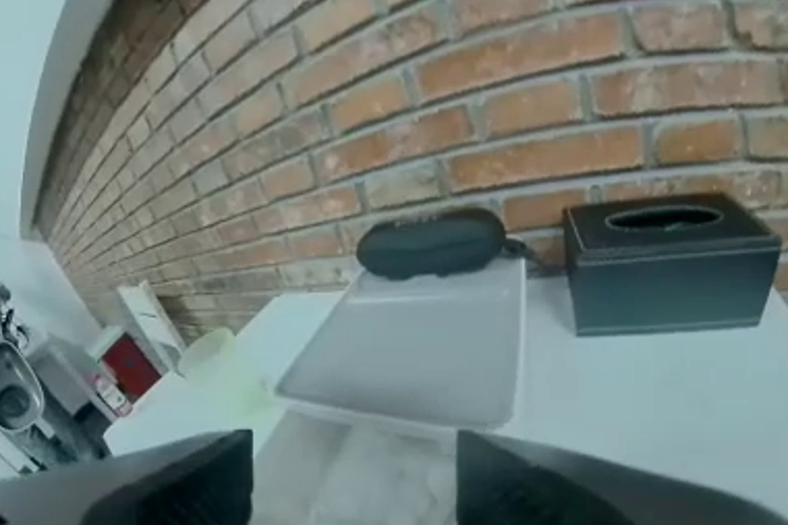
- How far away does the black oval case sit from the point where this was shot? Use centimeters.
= 29.7
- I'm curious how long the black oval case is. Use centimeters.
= 15.2
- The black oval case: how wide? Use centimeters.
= 6.0
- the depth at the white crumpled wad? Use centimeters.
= 19.1
